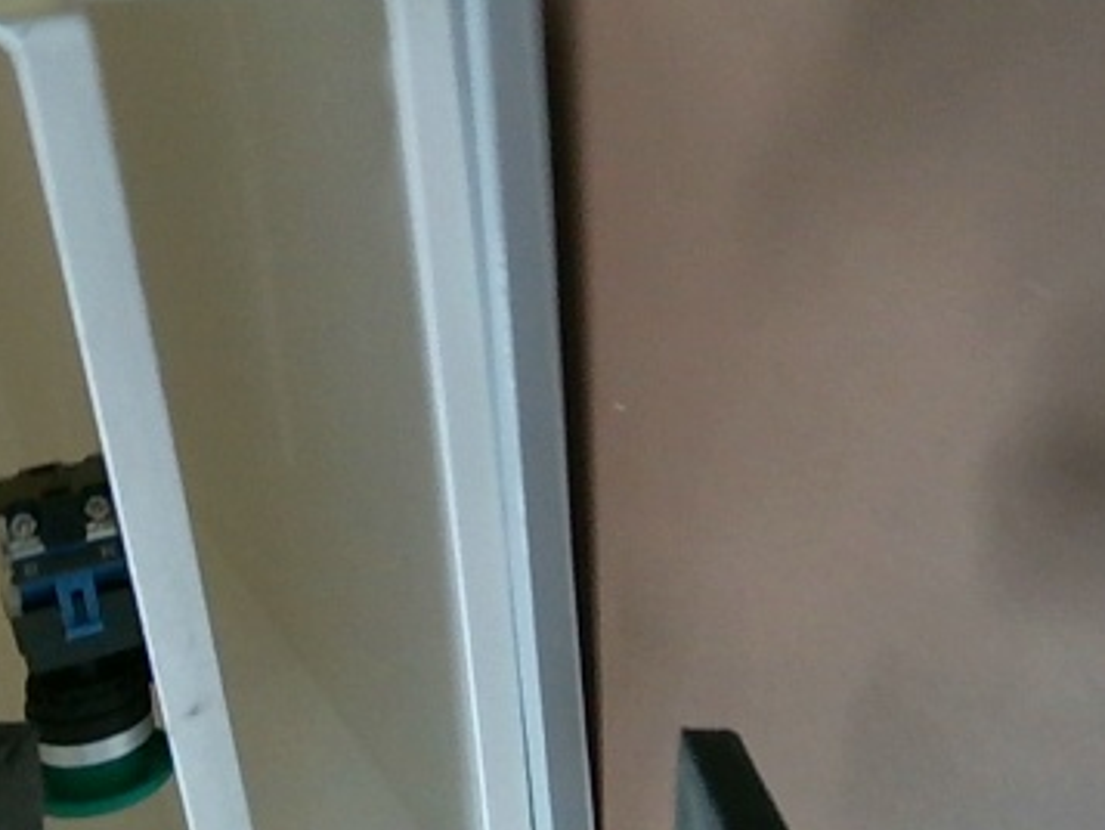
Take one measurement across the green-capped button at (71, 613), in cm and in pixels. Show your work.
Physical size ≈ 7.6 cm
Endpoints: (40, 465), (114, 810)
Size in pixels = √((114 − 40)² + (810 − 465)²) = 353 px
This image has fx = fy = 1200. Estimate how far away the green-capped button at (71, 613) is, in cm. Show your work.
Depth = focal length × physical size ÷ size in pixels = 1200 × 7.6 ÷ 353 = 25.8 cm
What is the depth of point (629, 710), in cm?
26.2
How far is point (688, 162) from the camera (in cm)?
20.3
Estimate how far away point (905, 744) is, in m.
0.186
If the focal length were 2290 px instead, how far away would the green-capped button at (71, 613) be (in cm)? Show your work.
Depth = focal length × physical size ÷ size in pixels = 2290 × 7.6 ÷ 353 = 49.3 cm
